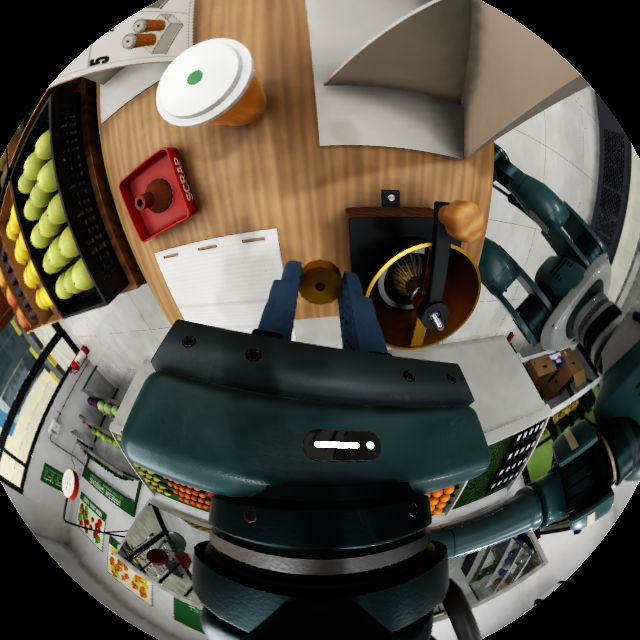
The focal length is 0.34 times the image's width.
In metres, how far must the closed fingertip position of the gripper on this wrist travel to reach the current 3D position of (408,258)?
0.109

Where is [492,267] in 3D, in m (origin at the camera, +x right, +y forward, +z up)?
(0.422, 0.400, 0.128)

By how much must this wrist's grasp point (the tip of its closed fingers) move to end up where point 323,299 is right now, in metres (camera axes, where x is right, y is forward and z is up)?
(0.002, -0.002, -0.015)

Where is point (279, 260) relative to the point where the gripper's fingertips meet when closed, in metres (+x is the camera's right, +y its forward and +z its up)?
(-0.058, 0.145, 0.055)

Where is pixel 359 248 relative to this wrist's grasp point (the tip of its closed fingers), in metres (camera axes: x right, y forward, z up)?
(0.039, 0.055, 0.042)

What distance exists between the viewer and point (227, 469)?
34 millimetres

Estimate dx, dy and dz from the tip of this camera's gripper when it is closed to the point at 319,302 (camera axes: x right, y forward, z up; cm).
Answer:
(-0.1, 0.0, -1.7)

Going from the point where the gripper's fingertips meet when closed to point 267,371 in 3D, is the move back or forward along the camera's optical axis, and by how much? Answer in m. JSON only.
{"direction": "back", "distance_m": 0.093}

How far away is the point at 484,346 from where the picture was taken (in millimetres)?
1444

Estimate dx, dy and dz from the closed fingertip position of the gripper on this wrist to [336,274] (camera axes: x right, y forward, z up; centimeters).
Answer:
(1.0, -1.5, 0.0)

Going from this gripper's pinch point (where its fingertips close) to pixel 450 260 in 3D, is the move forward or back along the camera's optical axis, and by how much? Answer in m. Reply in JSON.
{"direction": "forward", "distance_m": 0.029}

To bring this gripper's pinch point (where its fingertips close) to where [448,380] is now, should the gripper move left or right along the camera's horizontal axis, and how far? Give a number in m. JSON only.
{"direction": "right", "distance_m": 0.048}

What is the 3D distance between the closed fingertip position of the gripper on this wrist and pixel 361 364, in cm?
9.5

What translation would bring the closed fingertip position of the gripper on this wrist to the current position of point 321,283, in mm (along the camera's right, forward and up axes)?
(1, 1, -3)

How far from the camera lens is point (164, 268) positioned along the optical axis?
29.4 centimetres

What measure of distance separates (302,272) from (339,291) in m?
0.028

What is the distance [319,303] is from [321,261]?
0.097 ft

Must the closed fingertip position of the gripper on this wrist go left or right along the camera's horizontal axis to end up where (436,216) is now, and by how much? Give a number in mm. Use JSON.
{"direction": "right", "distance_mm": 81}

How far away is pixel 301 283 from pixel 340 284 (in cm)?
2.6

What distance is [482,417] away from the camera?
3.351ft
